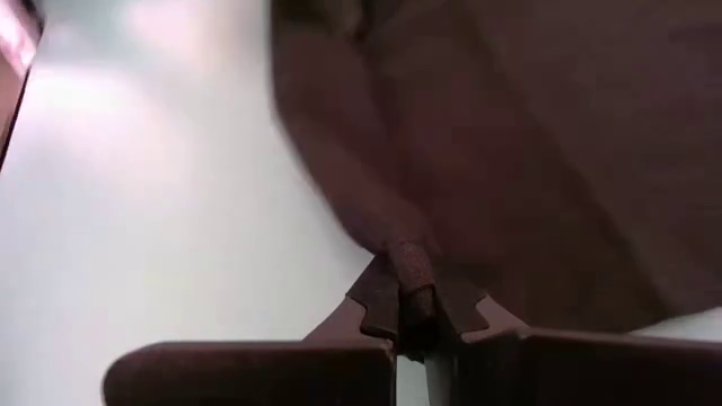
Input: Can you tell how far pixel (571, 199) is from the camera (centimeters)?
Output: 16.3 cm.
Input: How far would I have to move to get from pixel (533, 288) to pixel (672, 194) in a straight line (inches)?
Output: 2.8 in.
